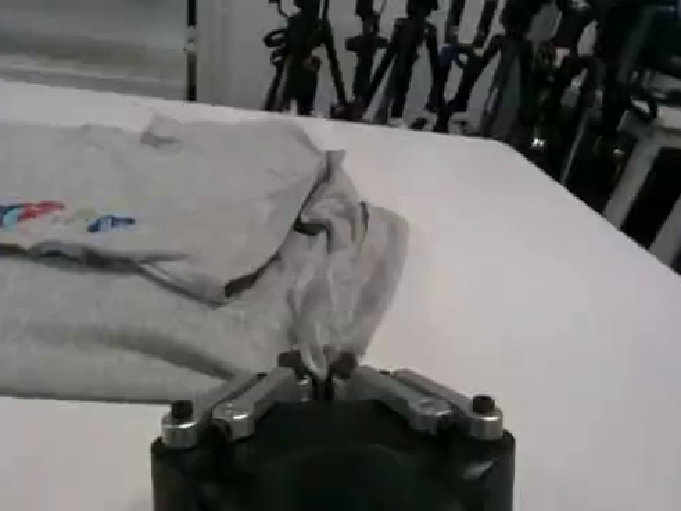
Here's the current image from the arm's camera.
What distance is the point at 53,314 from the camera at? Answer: 21.7 centimeters, roughly.
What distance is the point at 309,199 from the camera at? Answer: 37.5 centimeters, roughly.
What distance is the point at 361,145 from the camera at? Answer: 57.3 centimeters, roughly.
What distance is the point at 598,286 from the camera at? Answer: 36.1 centimeters, roughly.
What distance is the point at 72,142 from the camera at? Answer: 42.3 centimeters, roughly.
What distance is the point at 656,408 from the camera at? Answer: 25.3 centimeters, roughly.
